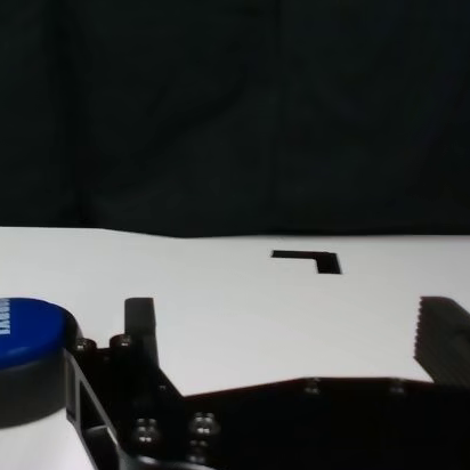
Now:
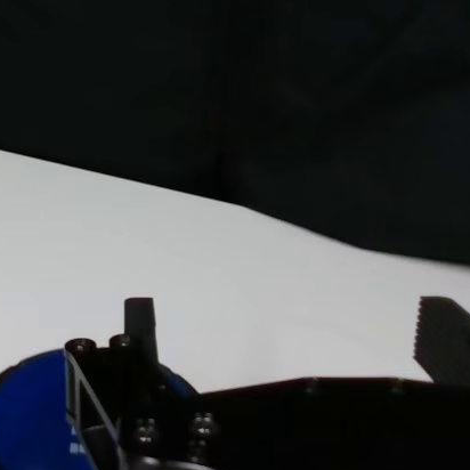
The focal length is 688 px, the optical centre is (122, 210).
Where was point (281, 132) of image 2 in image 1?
[114, 170]
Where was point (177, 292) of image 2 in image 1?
[55, 282]
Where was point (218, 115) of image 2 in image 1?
[71, 167]
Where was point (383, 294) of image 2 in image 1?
[194, 260]
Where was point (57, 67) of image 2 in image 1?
out of view
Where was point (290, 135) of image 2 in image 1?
[120, 170]
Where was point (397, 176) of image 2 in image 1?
[192, 184]
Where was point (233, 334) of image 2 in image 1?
[94, 296]
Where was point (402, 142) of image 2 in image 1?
[189, 160]
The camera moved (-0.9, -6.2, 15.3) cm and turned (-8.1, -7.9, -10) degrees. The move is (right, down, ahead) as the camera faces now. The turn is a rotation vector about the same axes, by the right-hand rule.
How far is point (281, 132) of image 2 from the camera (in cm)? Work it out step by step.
In image 1: (114, 170)
Lens distortion: small
Without the rotation = (114, 170) rotated by (8.1, 7.9, 10) degrees = (226, 78)
Shift in x = 226 − 281 = -55 px
Pixels from centre = 226 − 122 = 104 px
Depth = (focal length × move right − pixels from centre × move ahead) / shift = (688 × (-0.9) − 104 × 15.3) / (-55) = (-619.2 − 1591.2) / (-55) = -2210.4 / (-55) = 40.2 cm
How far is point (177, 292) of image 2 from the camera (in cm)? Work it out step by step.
In image 1: (55, 282)
Lens distortion: small
Without the rotation = (55, 282) rotated by (8.1, 7.9, 10) degrees = (147, 180)
Shift in y = 180 − 292 = -112 px
Pixels from centre = 180 − 210 = -30 px
Depth = (focal length × move down − pixels from centre × move ahead) / shift = (688 × (-6.2) − (-30) × 15.3) / (-112) = (-4265.6 − (-459)) / (-112) = -3806.6 / (-112) = 34.0 cm
